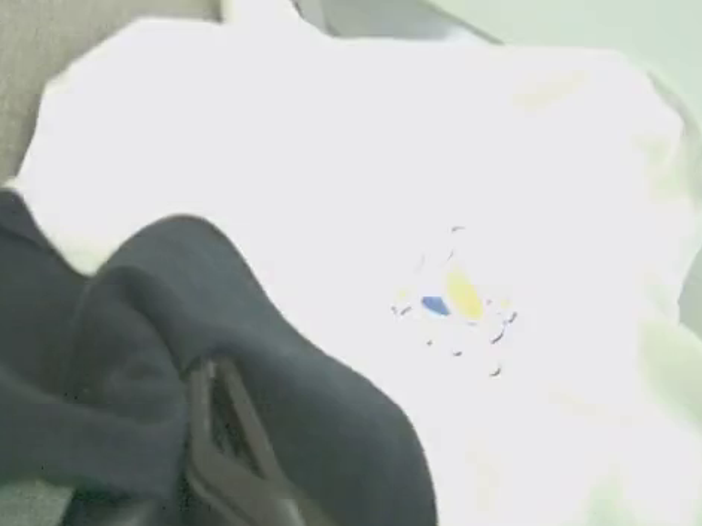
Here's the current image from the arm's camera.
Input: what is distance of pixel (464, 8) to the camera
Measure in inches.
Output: 47
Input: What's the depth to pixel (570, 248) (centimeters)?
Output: 38
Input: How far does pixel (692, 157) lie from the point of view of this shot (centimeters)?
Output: 42
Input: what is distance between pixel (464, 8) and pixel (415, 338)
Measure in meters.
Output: 1.00
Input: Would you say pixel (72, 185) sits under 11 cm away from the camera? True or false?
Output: False.
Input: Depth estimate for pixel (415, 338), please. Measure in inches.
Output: 11
